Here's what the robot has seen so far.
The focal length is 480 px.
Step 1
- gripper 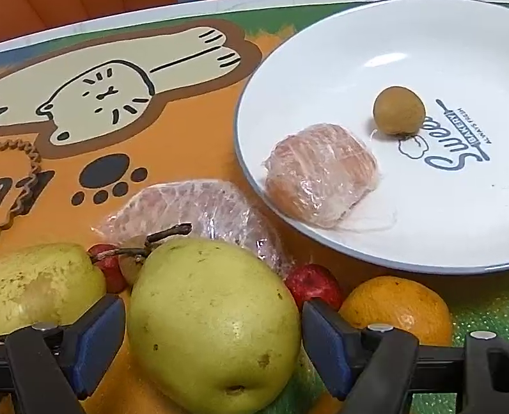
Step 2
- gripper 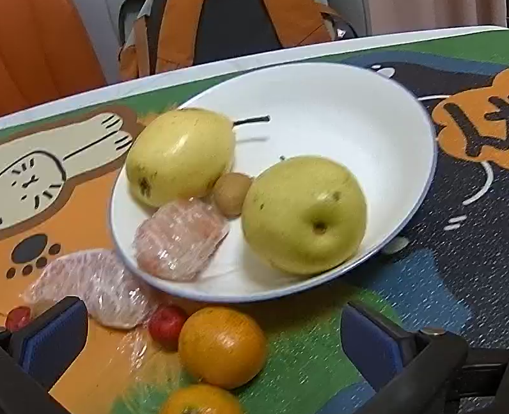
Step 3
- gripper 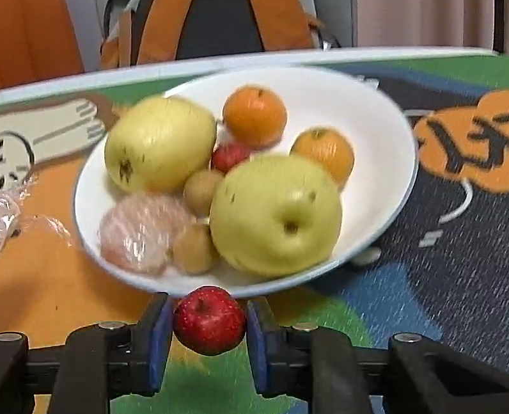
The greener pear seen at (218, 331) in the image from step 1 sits 13.8 cm from the camera.
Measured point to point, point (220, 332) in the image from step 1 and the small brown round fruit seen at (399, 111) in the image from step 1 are 15.7 cm apart.
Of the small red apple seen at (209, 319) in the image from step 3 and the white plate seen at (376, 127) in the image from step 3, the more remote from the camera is the white plate.
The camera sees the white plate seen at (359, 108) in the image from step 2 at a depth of 32.1 cm.
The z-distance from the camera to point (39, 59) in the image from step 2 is 101.3 cm.
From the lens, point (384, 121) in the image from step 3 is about 28.7 cm away.
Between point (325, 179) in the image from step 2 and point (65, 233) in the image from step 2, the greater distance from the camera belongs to point (65, 233) in the image from step 2.
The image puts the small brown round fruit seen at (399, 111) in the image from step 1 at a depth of 23.8 cm.
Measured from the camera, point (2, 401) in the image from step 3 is 6.7 cm away.
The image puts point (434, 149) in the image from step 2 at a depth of 25.0 cm.
